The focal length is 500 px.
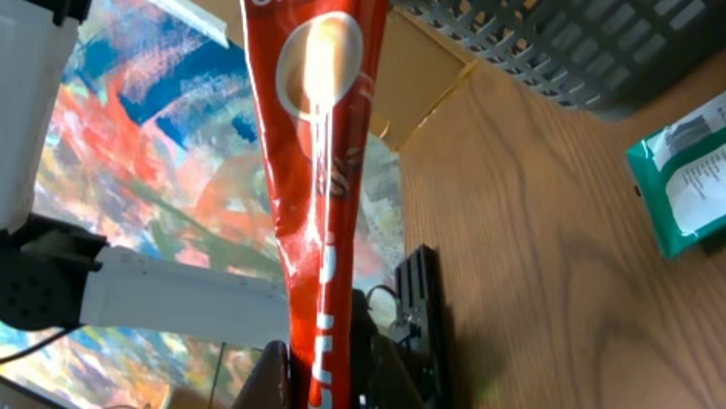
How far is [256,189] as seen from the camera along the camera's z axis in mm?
1101

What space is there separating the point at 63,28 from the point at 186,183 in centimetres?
78.1

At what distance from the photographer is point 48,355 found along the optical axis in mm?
1460

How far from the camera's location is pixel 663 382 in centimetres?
35.0

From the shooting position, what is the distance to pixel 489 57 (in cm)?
48.1

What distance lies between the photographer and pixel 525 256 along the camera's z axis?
530mm

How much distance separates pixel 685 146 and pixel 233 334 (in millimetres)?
403

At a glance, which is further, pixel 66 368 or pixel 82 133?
pixel 66 368

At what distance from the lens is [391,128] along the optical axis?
39.11 inches

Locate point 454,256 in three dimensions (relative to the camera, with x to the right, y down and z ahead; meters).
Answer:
(0.114, 0.065, 0.638)

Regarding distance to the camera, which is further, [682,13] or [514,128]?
[514,128]

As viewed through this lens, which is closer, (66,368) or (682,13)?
(682,13)

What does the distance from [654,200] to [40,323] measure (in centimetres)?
48.7

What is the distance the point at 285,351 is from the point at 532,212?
1.676 ft

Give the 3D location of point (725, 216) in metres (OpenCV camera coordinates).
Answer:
(0.239, 0.008, 0.347)

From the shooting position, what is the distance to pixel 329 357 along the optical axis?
3.00 inches

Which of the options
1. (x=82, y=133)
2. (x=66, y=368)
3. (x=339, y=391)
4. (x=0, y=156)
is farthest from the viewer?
(x=66, y=368)

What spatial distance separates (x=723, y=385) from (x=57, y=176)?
1.23 meters

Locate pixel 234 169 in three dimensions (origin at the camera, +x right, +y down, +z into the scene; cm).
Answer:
(-28.1, -7.6, 107.2)

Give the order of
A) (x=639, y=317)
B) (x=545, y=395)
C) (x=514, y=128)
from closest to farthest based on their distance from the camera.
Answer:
1. (x=639, y=317)
2. (x=545, y=395)
3. (x=514, y=128)

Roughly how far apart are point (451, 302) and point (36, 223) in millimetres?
434

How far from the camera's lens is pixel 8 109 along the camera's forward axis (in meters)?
0.33

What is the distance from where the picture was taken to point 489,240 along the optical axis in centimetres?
59.3
